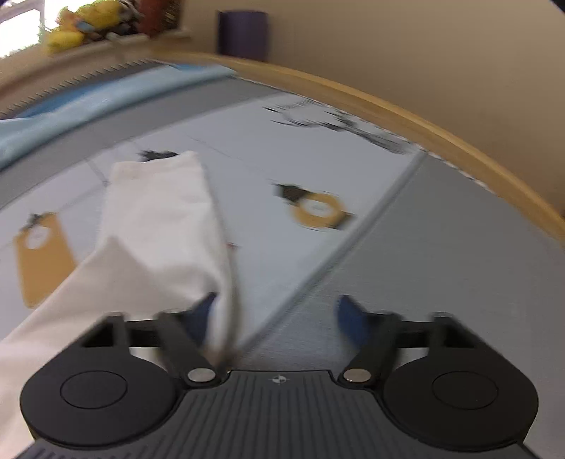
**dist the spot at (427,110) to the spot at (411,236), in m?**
0.680 meters

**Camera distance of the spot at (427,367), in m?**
0.055 meters

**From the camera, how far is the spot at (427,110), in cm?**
68.4 centimeters

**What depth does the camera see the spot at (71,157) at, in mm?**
298 millimeters

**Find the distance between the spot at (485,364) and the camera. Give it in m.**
0.050 meters

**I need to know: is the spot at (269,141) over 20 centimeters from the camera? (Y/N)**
Y

